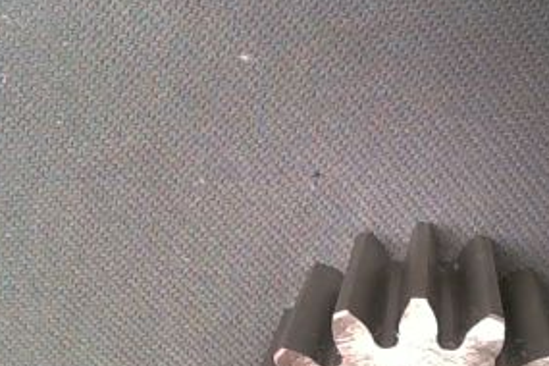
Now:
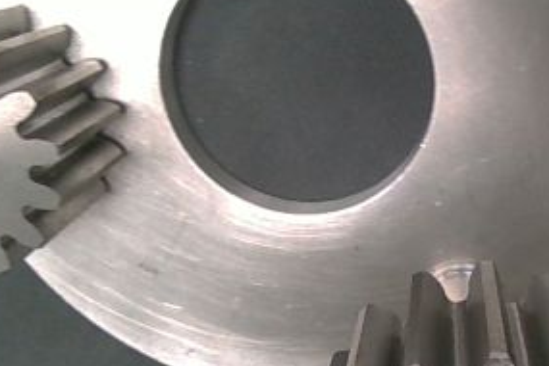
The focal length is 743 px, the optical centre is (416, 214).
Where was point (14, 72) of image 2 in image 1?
out of view
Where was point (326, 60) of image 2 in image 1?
out of view
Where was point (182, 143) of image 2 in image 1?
out of view
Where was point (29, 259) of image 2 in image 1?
out of view
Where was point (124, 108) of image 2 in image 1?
out of view
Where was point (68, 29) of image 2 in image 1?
out of view
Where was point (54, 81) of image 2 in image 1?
out of view
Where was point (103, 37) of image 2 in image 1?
out of view
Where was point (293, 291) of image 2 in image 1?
out of view
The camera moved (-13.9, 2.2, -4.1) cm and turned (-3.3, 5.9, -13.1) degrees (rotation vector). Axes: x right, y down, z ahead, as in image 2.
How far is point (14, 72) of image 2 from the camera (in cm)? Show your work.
Match in image 1: out of view, so can't triangulate
Estimated depth ≈ 11.4 cm
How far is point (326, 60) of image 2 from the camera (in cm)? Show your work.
Match in image 1: out of view, so can't triangulate
Estimated depth ≈ 13.9 cm
